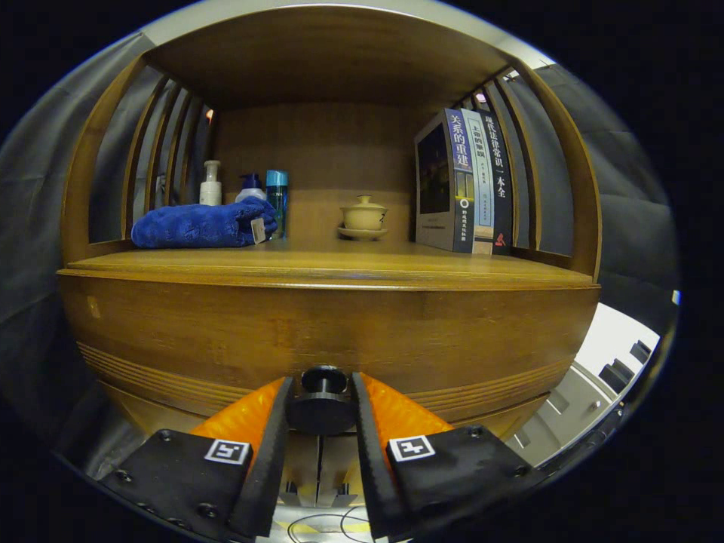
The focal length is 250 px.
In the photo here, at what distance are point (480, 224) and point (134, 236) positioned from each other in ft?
1.55

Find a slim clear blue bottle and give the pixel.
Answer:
(276, 197)

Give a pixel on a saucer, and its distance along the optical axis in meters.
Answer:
(362, 235), 0.411 meters

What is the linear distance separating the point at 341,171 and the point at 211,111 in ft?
1.17

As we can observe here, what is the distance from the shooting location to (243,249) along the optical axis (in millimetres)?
246

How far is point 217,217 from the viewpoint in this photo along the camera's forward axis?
239mm

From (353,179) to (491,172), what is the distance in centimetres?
28.2

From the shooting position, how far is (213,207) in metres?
0.25

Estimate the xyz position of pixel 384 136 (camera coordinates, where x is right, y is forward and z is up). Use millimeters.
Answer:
(62, 470, 342)

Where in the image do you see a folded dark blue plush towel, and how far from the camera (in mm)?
[197,224], 235 mm

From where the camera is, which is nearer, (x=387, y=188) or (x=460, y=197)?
(x=460, y=197)

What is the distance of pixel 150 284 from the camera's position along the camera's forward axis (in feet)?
0.43

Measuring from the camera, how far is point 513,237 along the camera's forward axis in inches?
12.41

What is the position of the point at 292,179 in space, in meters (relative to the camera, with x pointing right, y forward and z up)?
(-0.136, 0.466, 0.220)

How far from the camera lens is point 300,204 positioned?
478 millimetres

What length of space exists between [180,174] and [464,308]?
0.49 metres

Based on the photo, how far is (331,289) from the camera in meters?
0.14

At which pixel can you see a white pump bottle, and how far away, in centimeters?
(211,183), 39.0 centimeters

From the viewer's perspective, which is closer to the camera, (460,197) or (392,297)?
(392,297)

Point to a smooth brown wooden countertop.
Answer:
(315, 265)

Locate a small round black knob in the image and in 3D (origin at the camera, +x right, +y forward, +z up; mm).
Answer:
[323,400], at (-18, 113, -78)

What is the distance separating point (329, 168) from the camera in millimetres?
471

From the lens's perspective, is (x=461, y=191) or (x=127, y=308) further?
(x=461, y=191)
